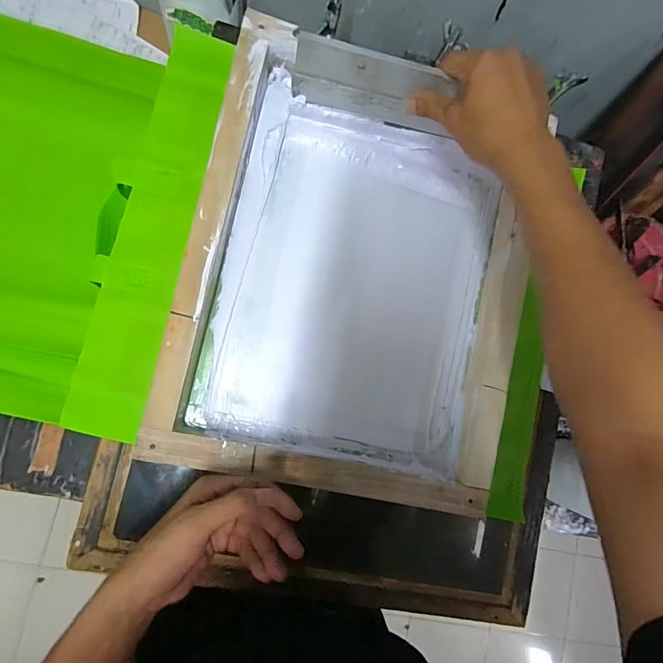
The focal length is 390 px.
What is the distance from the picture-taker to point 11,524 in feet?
3.978

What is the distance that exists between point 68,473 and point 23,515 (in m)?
1.053

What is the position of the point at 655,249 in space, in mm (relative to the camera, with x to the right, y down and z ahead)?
(465, -117, 561)

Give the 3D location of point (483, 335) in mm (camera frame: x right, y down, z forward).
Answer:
(171, 5, 435)

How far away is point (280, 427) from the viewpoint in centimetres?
40.9

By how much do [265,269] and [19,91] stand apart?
1.616 feet

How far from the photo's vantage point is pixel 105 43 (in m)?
0.564

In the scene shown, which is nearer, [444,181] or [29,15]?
[444,181]

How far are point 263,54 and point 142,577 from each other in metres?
0.480

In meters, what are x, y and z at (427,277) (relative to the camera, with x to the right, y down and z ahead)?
(0.111, -0.063, 0.451)

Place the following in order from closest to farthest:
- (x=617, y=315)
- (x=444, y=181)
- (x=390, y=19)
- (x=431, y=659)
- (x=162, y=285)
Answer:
(x=617, y=315) < (x=162, y=285) < (x=444, y=181) < (x=390, y=19) < (x=431, y=659)

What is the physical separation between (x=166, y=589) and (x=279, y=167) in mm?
407

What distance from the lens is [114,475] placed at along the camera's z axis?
1.267 feet

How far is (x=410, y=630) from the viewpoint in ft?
4.217

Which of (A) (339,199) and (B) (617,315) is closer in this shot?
(B) (617,315)

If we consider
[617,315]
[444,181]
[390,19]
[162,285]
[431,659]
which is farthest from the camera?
[431,659]

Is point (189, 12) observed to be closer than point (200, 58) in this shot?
No

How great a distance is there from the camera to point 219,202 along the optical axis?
383mm

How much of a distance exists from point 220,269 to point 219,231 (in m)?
0.045

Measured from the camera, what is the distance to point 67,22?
55.9 cm

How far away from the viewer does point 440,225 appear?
1.503 ft

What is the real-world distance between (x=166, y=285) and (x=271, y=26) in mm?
291

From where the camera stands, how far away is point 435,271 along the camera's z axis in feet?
1.484
